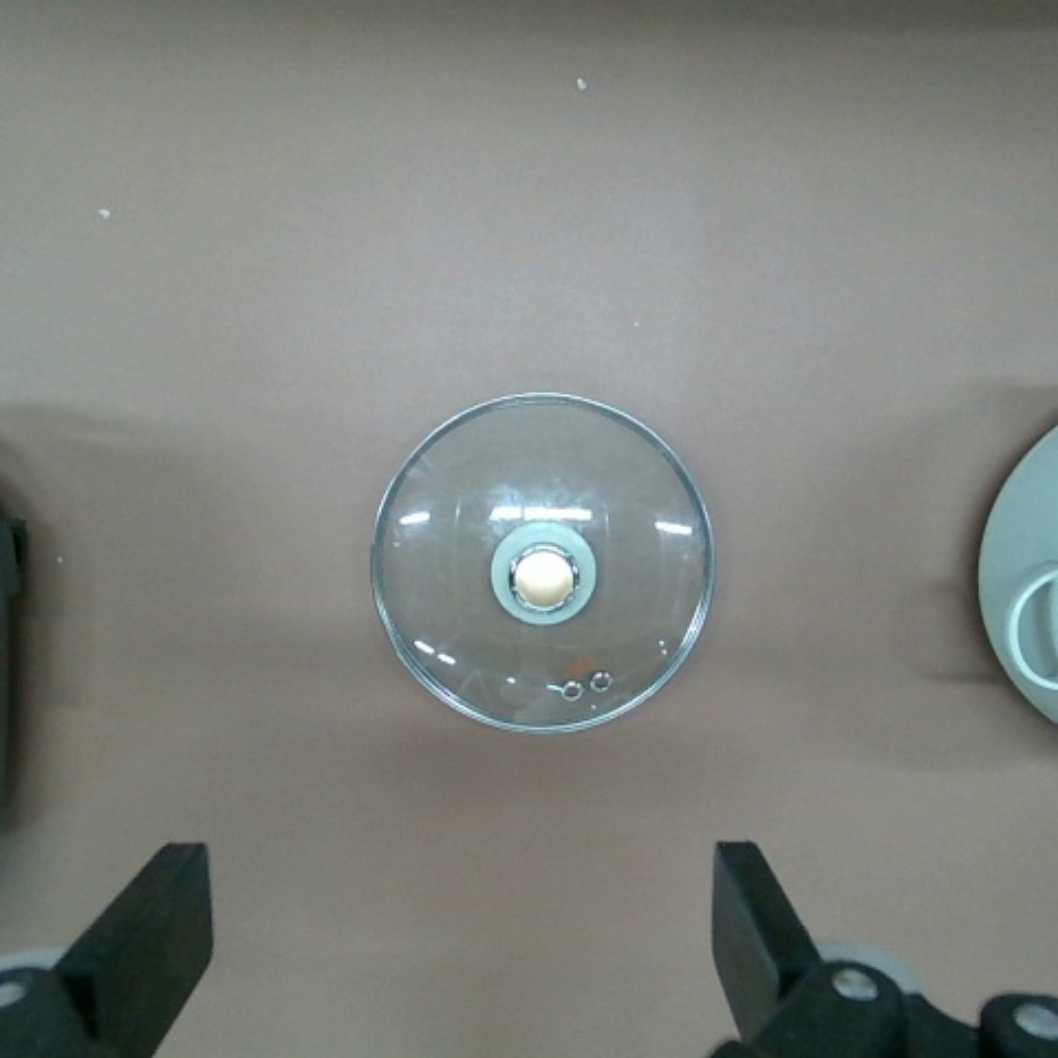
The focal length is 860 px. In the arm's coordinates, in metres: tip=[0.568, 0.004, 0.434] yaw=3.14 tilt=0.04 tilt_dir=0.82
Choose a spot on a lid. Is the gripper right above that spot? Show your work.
Lid: at (543, 534)
Going straight down, the gripper lands at: (521, 560)
Error right in the picture: about 0.015 m
Error up in the picture: about 0.015 m
Picture right, in the arm's axes = (cos(yaw), sin(yaw)) = (cos(3.14), sin(3.14)) = (-1.000, 0.002)
Picture up, in the arm's axes = (-sin(yaw), cos(yaw)) = (-0.002, -1.000)
Move = error right * picture right + error up * picture up = 0.015 * (-1.000, 0.002) + 0.015 * (-0.002, -1.000) = (-0.015, -0.015) m
New position = tip + move = (0.568, 0.004) + (-0.015, -0.015) = (0.553, -0.011) m
Length of the move = sqrt((-0.015)^2 + (-0.015)^2) = 0.021 m
Lined up (within 0.02 m)? 0.021 >= 0.02, so no
